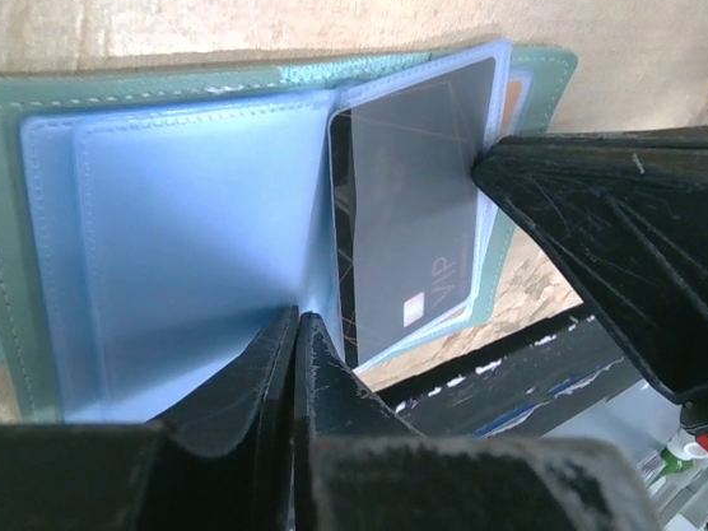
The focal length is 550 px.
[request] Robot self-check: advance 6.4 centimetres in gripper direction; still short of the black credit card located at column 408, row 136?
[reply] no
[request] Operator check: the black credit card left or right of TCP?
[reply] right
